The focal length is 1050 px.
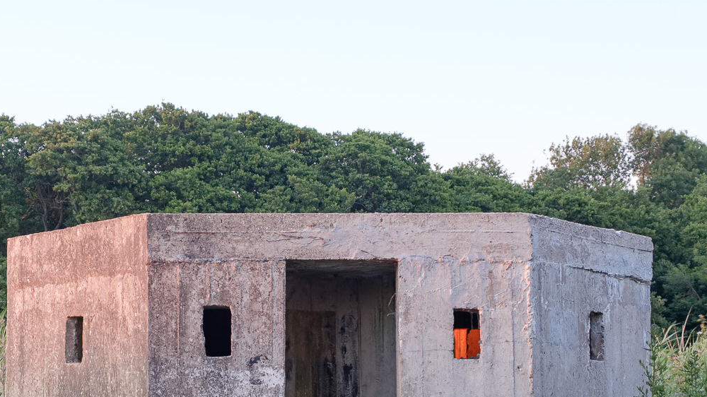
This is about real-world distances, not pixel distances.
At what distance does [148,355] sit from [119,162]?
27583mm

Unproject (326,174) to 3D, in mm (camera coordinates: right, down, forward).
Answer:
(-906, -799, 35864)

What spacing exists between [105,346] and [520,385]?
273 centimetres

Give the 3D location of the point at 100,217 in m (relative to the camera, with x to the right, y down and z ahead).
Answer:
(-7.69, 0.60, 31.87)

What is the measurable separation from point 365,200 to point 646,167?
1296 inches

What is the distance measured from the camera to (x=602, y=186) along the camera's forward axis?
57.9 meters

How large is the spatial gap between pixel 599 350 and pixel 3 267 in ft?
82.1

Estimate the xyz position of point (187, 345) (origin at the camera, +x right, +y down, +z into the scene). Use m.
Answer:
(-1.04, 0.92, 6.50)

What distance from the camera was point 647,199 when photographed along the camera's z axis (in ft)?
149

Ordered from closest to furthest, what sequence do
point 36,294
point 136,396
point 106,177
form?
1. point 136,396
2. point 36,294
3. point 106,177

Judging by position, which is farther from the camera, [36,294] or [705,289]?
[705,289]

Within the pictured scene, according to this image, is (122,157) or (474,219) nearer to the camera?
(474,219)

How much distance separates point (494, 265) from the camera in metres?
6.84

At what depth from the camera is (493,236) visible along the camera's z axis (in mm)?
6881

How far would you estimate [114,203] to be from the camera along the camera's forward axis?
32.3 m

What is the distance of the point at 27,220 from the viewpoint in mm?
34125

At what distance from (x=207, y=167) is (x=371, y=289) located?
26.4 meters

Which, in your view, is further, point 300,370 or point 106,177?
point 106,177

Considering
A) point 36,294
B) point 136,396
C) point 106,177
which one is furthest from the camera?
point 106,177

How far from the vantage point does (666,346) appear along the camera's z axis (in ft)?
36.8

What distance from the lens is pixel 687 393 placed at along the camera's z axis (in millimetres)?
8185

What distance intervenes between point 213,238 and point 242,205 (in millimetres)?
26947

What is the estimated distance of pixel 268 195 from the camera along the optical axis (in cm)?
3322
